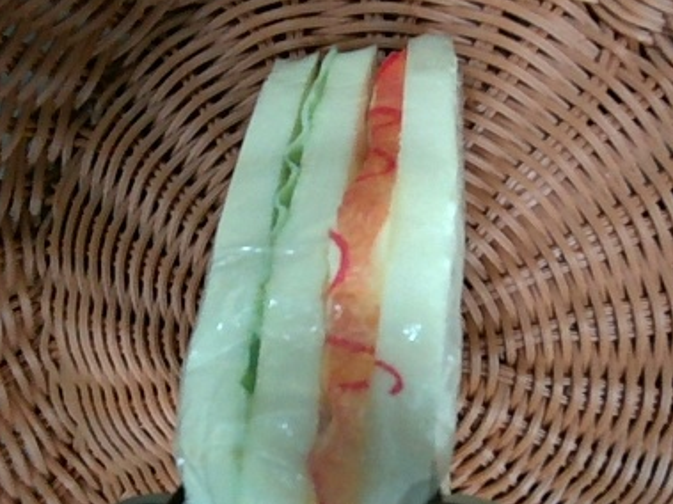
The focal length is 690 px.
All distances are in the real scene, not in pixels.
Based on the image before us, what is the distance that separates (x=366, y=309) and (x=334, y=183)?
1.17 inches

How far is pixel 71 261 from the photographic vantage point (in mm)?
220

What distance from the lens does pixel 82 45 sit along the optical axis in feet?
0.635

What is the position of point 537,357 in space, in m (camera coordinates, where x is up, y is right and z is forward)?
(-0.030, 0.058, 0.195)

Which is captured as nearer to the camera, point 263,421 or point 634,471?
point 263,421

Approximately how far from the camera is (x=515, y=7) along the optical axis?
0.572 feet

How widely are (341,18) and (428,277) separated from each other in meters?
0.092

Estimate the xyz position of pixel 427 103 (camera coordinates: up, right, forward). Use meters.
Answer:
(0.033, 0.020, 0.152)

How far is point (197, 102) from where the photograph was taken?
20.1cm

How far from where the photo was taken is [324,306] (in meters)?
0.128

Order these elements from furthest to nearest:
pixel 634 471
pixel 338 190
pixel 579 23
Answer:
pixel 634 471 > pixel 579 23 > pixel 338 190

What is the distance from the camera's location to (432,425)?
0.394 ft

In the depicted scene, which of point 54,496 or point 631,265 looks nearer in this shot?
point 631,265

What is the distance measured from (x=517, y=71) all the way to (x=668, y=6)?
3.9 cm

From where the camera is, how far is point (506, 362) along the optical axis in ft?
0.649

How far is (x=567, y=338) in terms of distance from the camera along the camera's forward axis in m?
0.191

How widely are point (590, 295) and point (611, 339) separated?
14 millimetres

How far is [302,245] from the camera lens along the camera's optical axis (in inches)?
5.34

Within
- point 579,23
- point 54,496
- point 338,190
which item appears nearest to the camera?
point 338,190

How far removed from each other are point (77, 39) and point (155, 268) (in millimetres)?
70

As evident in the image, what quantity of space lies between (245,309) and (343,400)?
0.087 ft

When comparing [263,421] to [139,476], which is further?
[139,476]

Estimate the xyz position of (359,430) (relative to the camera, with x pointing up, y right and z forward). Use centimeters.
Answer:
(-3.1, 0.4, 11.9)
